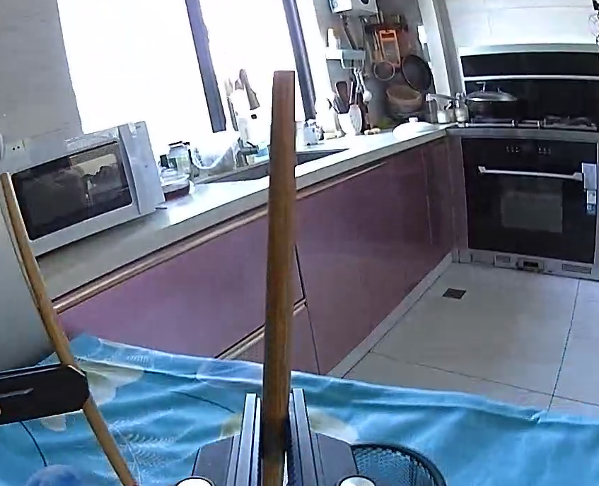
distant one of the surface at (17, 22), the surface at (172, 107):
The surface at (172, 107).
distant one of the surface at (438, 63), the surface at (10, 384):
The surface at (438, 63).
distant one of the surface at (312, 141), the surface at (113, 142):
The surface at (312, 141).
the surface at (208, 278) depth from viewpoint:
106.1 centimetres.
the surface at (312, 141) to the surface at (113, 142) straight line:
139.7 centimetres.
